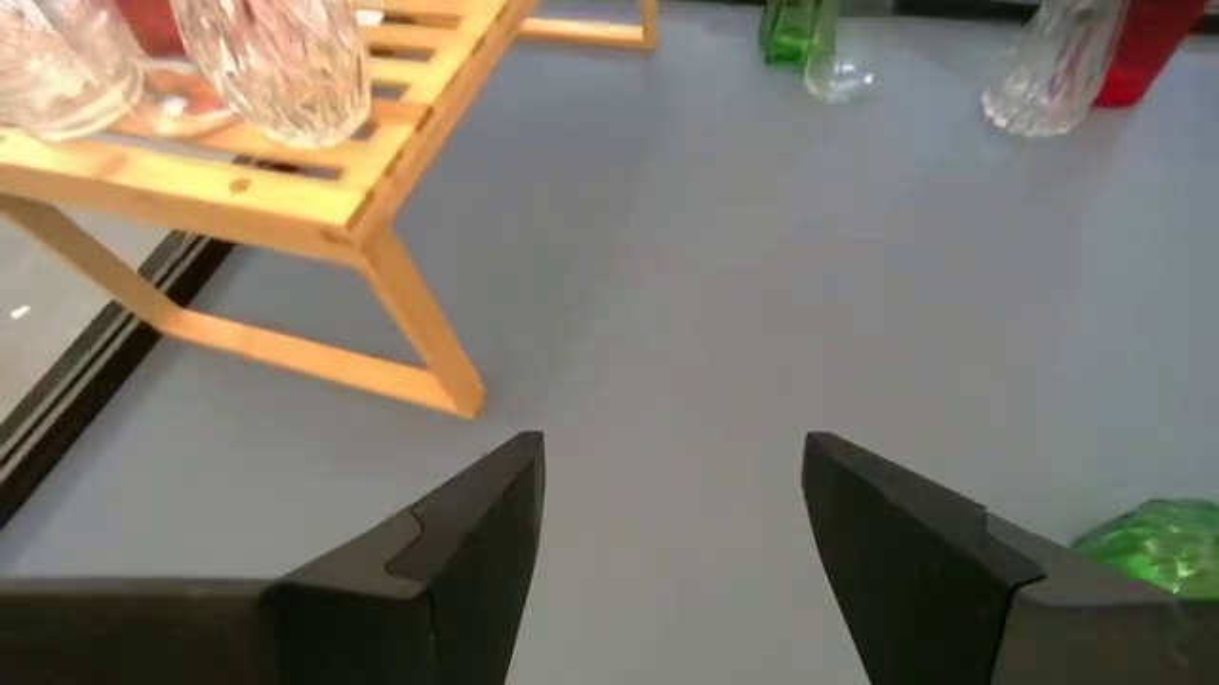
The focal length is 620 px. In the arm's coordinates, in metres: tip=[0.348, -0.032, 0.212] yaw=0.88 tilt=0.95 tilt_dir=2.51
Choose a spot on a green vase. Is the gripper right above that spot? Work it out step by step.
Green vase: pixel (1157, 543)
Spot straight below the gripper: (676, 651)
Gap right in the picture ≈ 0.200 m
Gap up in the picture ≈ 0.031 m
Picture right, in the arm's axes = (cos(yaw), sin(yaw)) = (cos(0.88), sin(0.88)) = (0.637, 0.771)
Picture up, in the arm's axes = (-sin(yaw), cos(yaw)) = (-0.771, 0.637)
Move = gap right · picture right + gap up · picture up = 0.200 · (0.637, 0.771) + 0.031 · (-0.771, 0.637) = (0.103, 0.174) m
New position = tip + move = (0.348, -0.032) + (0.103, 0.174) = (0.451, 0.142) m
Length of the move = √(0.103² + 0.174²) = 0.202 m
Lined up (within 0.02 m)? 0.202 ≥ 0.02, so no
